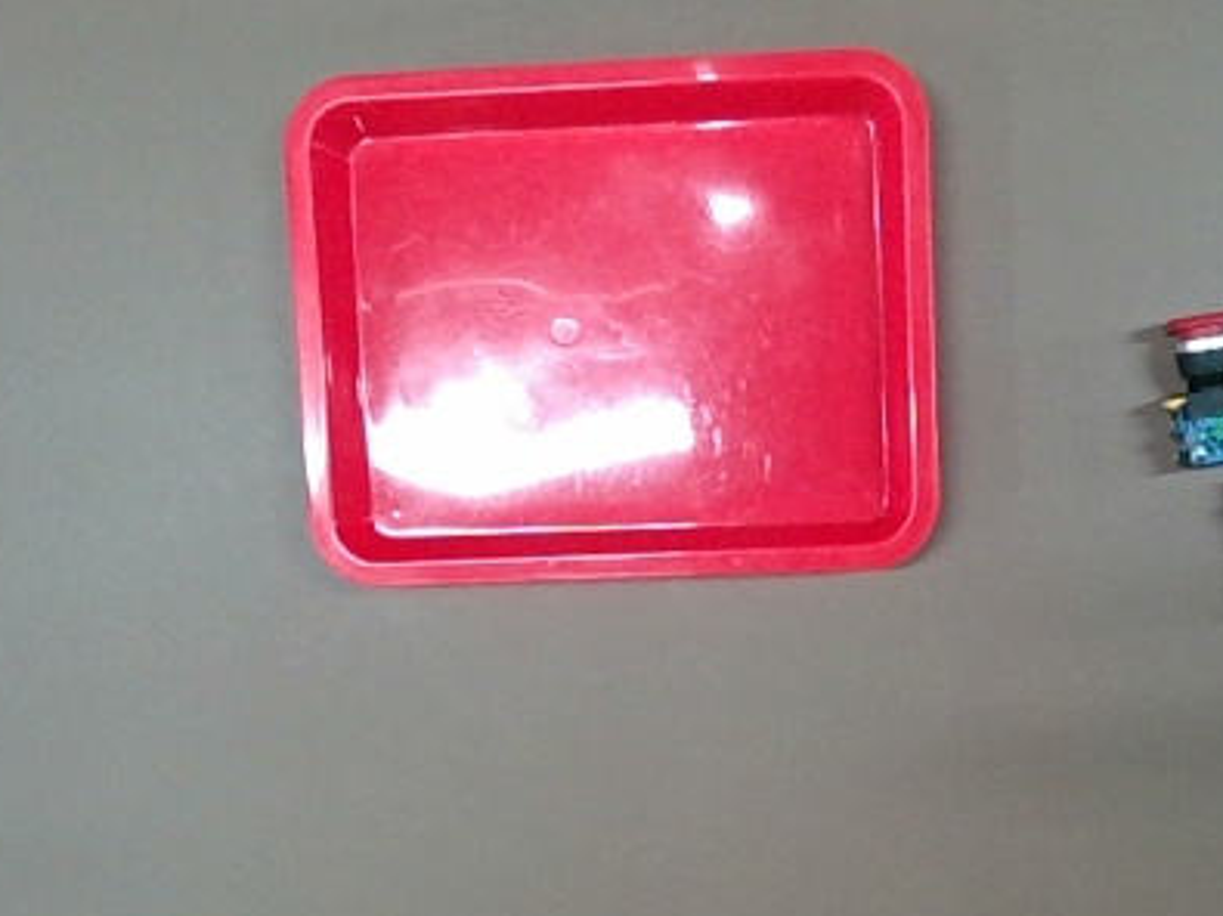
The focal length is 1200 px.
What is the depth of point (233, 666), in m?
0.675
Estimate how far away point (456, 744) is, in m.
0.675
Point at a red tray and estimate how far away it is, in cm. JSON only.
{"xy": [617, 314], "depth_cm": 64.9}
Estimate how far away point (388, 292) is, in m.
0.651
